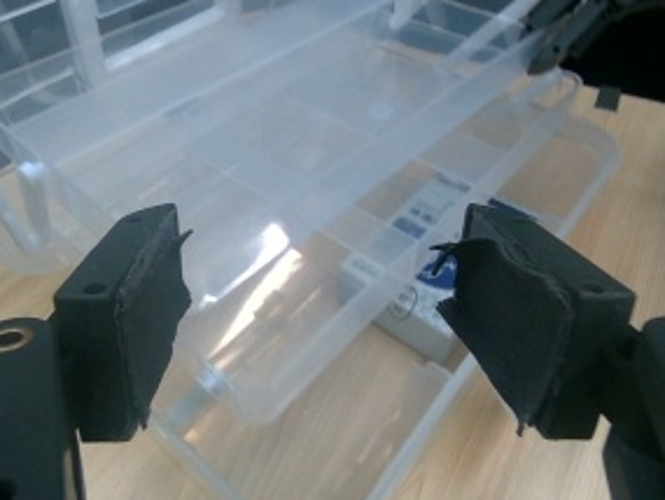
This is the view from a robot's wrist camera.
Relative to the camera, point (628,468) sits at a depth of 2.8 in.
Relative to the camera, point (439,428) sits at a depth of 12.3 in.
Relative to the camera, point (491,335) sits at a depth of 3.9 in.
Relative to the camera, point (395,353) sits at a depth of 13.6 in.
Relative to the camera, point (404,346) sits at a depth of 13.8 in.
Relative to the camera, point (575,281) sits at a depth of 3.2 in.
